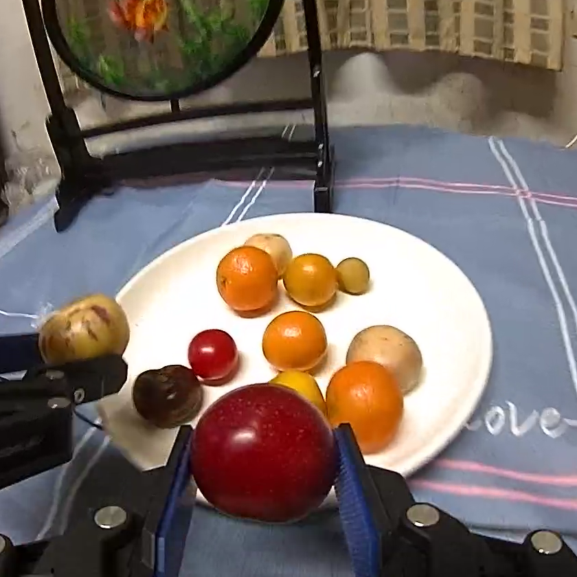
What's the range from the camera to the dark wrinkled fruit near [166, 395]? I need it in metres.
0.234 m

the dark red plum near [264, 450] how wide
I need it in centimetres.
3.6 cm

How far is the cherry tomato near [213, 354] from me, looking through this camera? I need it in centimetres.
25.3 cm

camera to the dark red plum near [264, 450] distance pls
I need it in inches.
3.7 in

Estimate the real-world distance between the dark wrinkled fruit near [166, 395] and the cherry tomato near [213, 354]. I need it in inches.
1.5 in

